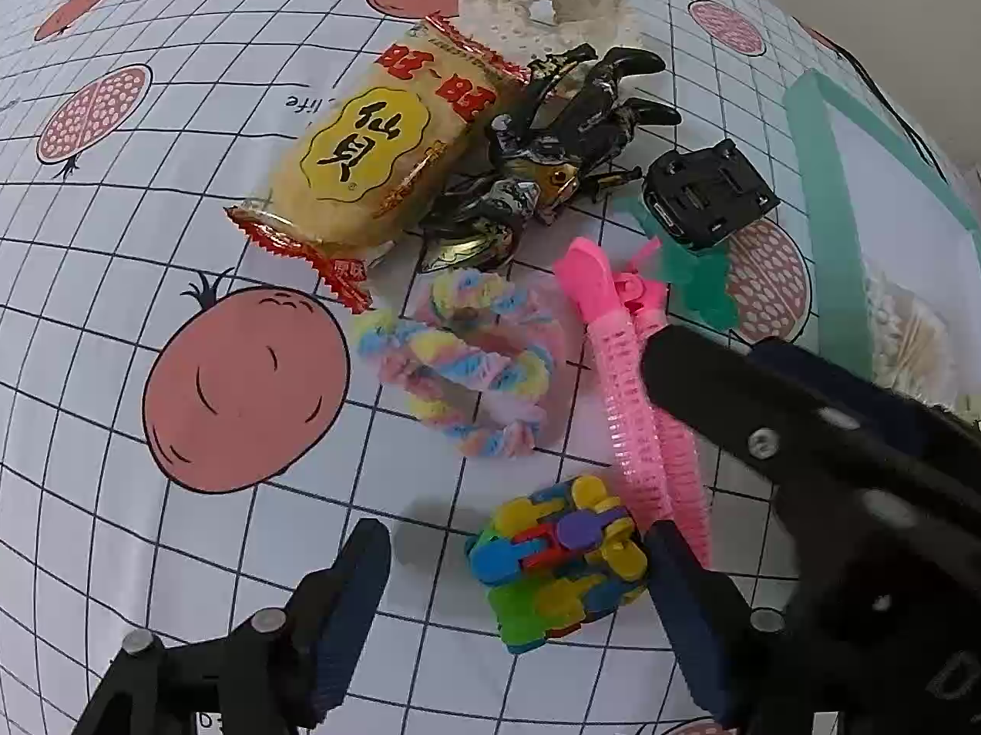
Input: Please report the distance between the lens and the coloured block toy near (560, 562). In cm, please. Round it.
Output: 11cm
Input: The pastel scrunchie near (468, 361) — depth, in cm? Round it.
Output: 11cm
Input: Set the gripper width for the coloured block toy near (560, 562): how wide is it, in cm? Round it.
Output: 4cm
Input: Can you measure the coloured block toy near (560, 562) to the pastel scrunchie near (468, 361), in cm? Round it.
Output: 5cm
